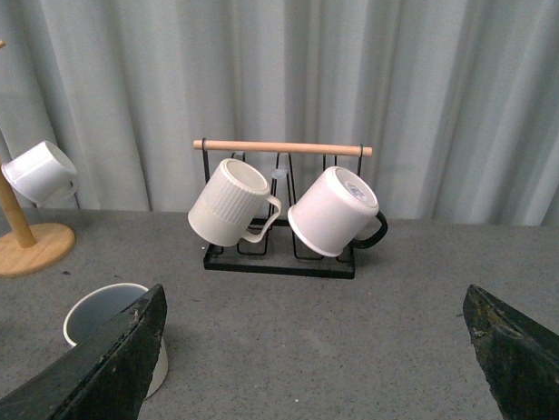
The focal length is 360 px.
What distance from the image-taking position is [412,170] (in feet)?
2.137

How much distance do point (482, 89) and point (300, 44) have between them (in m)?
0.307

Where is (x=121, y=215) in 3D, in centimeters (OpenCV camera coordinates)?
(-30.0, 0.9, 68.0)

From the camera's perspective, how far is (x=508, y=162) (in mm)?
622

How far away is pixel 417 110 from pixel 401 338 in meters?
0.372

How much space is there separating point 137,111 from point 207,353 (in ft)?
1.362

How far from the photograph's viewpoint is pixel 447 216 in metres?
0.714

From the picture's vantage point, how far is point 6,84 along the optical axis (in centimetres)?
56.1

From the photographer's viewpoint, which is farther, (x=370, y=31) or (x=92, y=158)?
(x=92, y=158)

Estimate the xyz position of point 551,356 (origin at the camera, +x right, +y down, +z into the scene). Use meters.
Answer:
(0.054, 0.029, 0.071)

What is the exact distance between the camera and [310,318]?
1.518 feet

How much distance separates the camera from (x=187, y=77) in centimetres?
55.9

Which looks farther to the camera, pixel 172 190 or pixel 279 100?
pixel 172 190

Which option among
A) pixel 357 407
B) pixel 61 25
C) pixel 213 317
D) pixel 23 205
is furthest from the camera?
pixel 23 205

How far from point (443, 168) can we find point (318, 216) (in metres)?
0.343

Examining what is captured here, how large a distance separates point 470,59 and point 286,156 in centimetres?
33.3

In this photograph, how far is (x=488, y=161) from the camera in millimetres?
621

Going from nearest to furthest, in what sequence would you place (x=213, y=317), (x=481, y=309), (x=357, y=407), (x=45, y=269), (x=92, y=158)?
(x=481, y=309)
(x=357, y=407)
(x=213, y=317)
(x=45, y=269)
(x=92, y=158)

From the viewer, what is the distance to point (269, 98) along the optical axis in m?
0.593

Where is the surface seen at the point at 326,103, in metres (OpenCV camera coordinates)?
(0.080, -0.183, 0.622)

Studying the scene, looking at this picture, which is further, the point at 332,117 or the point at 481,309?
the point at 332,117

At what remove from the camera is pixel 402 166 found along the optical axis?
25.96 inches

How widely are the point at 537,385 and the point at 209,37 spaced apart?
22.65 inches
